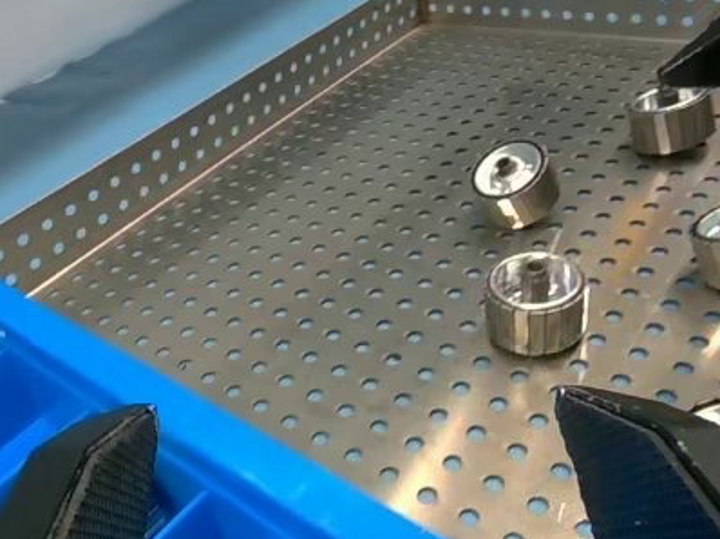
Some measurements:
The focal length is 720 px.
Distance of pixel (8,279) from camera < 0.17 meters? No.
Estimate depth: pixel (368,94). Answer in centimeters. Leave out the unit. 48.4
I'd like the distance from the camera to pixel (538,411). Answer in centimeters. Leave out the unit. 25.3
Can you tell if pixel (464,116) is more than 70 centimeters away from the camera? No.
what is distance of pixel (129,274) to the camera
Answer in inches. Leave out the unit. 14.3
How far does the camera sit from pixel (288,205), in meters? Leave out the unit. 0.390
